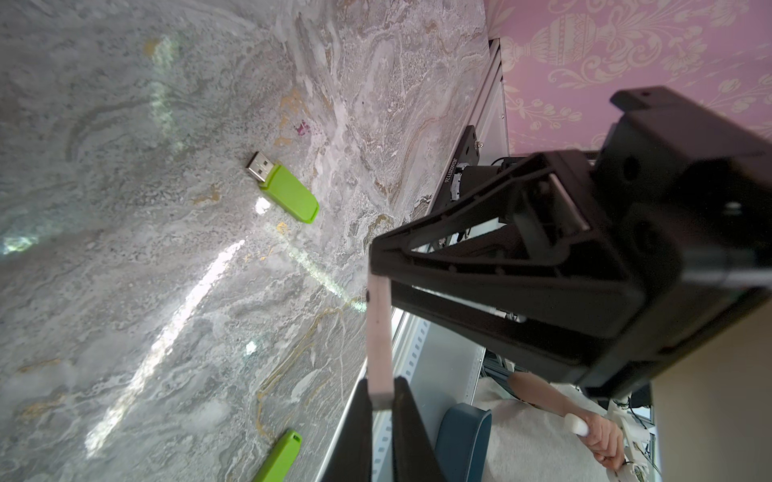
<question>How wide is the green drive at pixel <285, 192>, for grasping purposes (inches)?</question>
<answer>0.8</answer>
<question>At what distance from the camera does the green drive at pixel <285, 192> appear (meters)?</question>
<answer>0.171</answer>
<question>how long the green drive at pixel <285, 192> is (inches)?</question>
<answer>2.1</answer>
